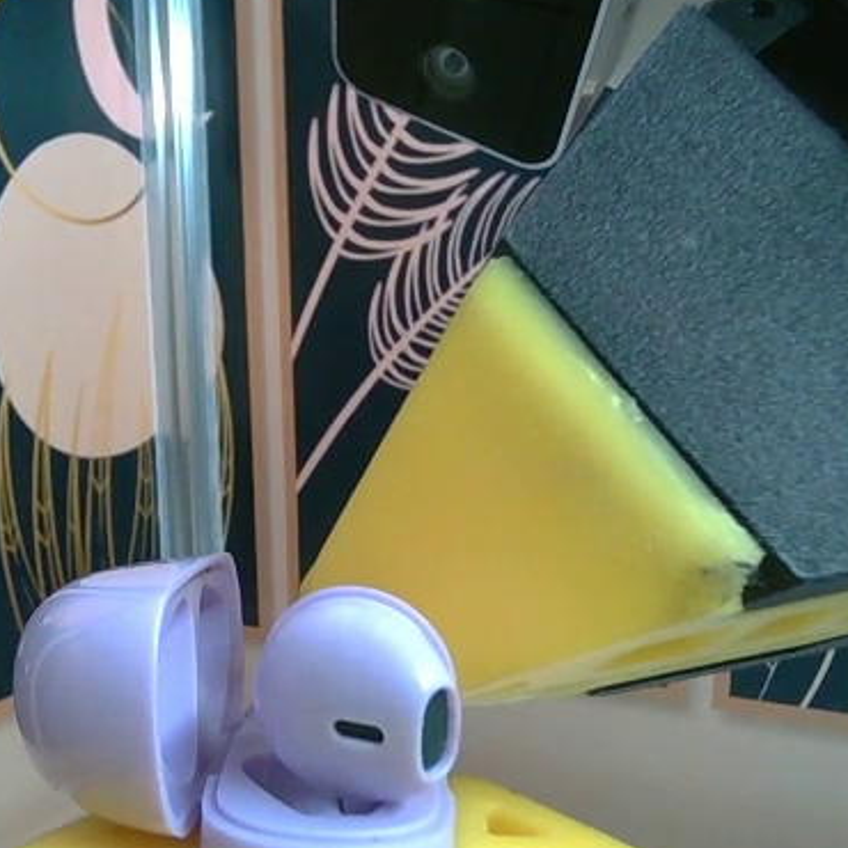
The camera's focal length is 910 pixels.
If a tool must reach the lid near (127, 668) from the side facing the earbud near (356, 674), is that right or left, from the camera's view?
right
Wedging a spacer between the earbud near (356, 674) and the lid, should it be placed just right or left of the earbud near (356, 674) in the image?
left
